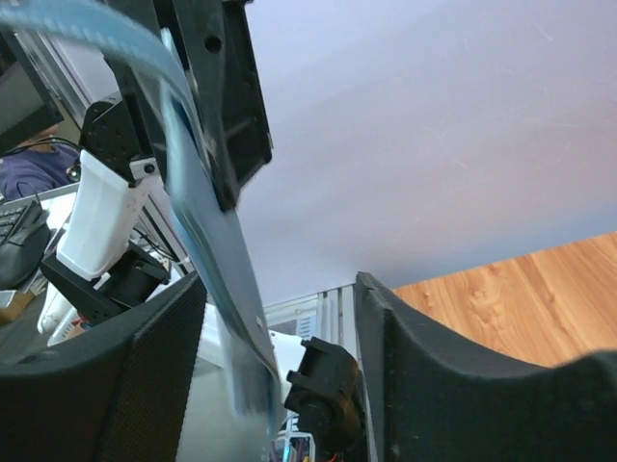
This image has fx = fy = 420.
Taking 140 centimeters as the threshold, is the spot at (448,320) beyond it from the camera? No.
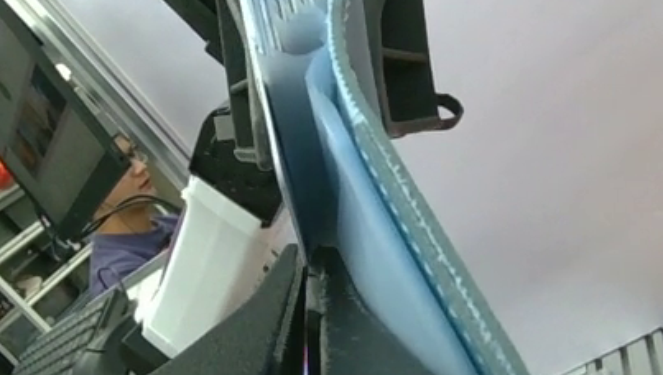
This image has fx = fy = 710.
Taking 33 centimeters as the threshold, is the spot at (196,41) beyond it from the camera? Yes.
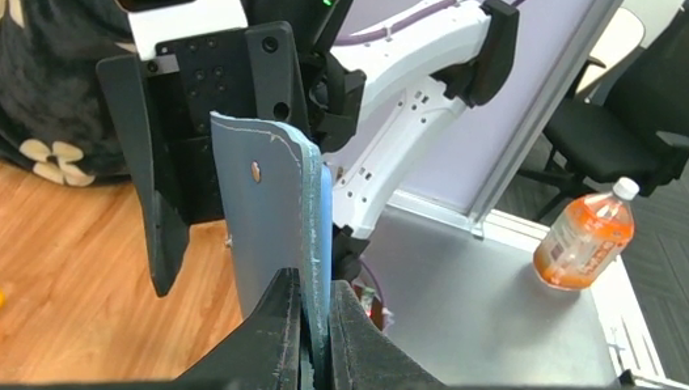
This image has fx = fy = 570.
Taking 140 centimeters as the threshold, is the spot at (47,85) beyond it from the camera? No.
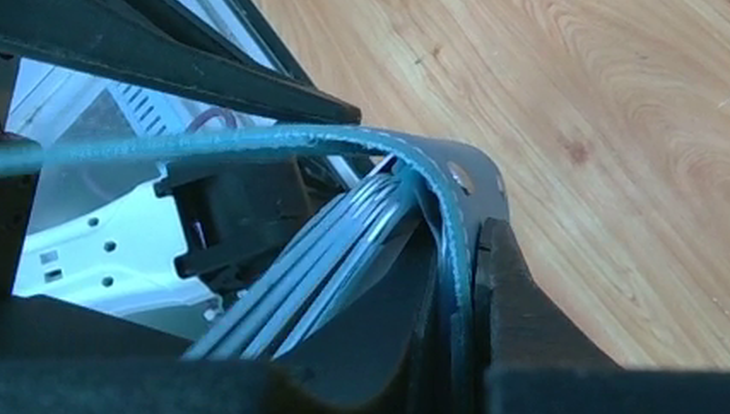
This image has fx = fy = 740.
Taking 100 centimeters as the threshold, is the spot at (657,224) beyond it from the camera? No.
